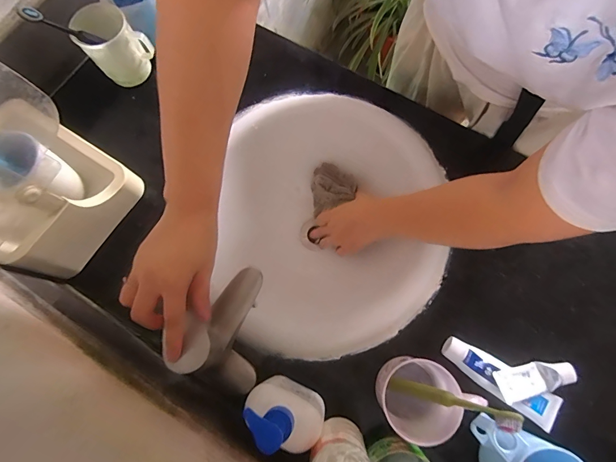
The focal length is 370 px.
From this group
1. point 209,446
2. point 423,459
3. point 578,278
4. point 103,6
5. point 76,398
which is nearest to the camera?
point 76,398

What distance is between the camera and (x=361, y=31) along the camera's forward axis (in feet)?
4.056

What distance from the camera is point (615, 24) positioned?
0.646 feet

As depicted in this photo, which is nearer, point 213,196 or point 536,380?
point 213,196

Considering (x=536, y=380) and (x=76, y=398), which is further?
(x=536, y=380)

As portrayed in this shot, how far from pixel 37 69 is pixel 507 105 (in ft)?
2.357

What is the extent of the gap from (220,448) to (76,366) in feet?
0.527

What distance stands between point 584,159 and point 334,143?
443 millimetres

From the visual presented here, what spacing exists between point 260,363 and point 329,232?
22.9cm

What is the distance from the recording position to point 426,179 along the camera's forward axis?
575 millimetres

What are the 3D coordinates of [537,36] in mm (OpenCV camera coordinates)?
(156, -132, 241)

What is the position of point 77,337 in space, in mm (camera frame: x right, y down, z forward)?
(-255, 118, 420)

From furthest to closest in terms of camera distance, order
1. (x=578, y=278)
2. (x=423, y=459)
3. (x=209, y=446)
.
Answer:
(x=578, y=278)
(x=423, y=459)
(x=209, y=446)

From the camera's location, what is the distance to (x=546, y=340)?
482 mm

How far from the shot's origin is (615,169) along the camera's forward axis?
0.717ft

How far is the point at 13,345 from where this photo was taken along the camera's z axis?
33.8 centimetres

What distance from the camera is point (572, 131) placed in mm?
248

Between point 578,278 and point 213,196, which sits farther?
point 578,278

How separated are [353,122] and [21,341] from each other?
0.524 m

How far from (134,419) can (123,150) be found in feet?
1.483

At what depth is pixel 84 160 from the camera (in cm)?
57.5

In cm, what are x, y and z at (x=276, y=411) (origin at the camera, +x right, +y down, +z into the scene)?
(-3.0, 17.6, 36.0)

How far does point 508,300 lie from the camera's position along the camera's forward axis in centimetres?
50.8
